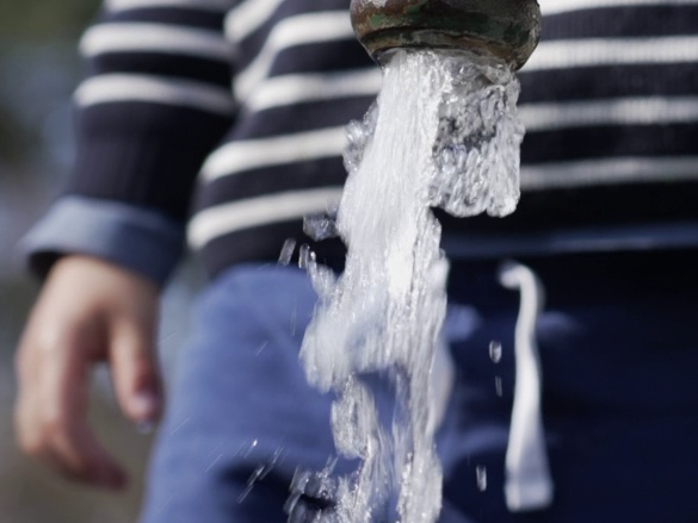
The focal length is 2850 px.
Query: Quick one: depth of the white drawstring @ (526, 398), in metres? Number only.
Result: 1.117
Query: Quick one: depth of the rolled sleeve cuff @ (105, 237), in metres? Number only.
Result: 1.300
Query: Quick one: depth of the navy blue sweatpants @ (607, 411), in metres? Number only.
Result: 1.131
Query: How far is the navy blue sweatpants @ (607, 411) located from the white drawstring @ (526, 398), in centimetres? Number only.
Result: 3.6
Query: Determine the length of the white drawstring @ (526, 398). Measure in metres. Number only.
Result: 0.096
